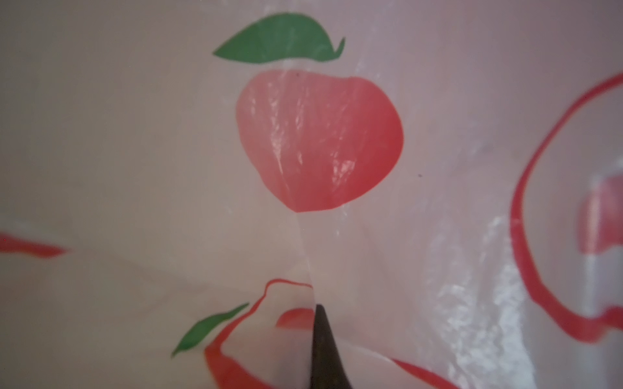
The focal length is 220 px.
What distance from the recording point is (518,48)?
0.422 feet

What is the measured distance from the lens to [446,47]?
0.13 m

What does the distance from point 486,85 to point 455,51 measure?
0.03 meters

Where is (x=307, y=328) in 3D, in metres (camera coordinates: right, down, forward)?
(-0.003, 0.088, 0.154)

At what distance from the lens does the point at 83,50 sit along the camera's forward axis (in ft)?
0.54

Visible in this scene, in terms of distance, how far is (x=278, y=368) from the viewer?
16.5 centimetres

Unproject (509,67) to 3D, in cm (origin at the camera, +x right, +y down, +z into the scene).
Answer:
(11.8, -7.2, 13.0)

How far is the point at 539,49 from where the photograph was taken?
0.13m

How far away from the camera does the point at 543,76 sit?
130 millimetres

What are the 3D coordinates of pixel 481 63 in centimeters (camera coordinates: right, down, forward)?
(10.1, -7.4, 12.9)

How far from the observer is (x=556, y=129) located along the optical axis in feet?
0.44

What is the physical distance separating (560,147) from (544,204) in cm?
3.4

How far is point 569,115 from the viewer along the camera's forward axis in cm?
13.2

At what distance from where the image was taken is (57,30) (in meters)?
0.17
